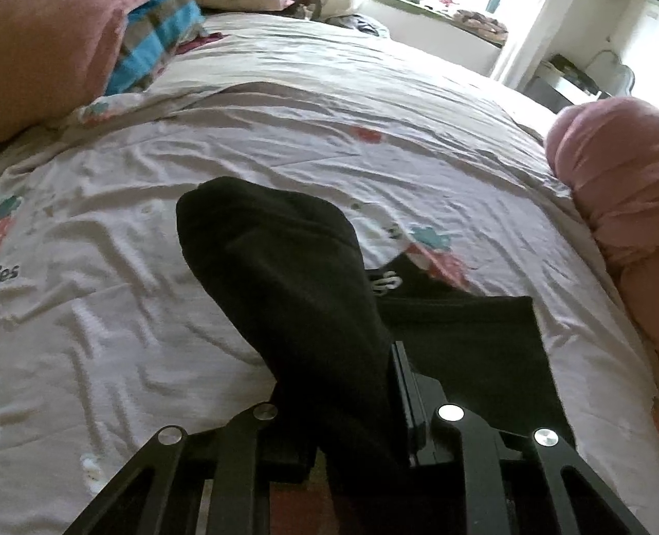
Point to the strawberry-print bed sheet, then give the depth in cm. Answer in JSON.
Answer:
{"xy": [99, 196], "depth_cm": 29.4}

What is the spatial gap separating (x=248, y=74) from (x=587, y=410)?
2.774 feet

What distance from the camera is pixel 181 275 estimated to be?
0.274m

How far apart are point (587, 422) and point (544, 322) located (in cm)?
15.0

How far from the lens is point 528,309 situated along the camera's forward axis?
309mm

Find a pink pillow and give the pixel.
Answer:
(32, 42)

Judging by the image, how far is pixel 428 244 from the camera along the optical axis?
37.0 centimetres

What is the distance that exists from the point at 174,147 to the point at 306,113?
0.228 meters

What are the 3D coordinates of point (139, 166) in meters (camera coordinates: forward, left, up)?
(0.338, 0.246, 0.130)

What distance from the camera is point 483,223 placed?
0.429 metres

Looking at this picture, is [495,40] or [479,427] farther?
[495,40]

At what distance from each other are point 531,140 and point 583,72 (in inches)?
102.84

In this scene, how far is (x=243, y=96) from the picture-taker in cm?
46.1

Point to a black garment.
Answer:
[280,269]

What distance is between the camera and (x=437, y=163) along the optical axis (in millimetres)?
494

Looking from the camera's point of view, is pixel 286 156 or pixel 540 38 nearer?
pixel 286 156

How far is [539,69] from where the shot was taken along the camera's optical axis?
2024 millimetres

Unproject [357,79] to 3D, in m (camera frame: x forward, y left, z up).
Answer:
(0.707, -0.061, 0.480)

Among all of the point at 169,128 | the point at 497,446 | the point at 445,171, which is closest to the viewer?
the point at 497,446

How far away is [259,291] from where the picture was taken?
0.095m
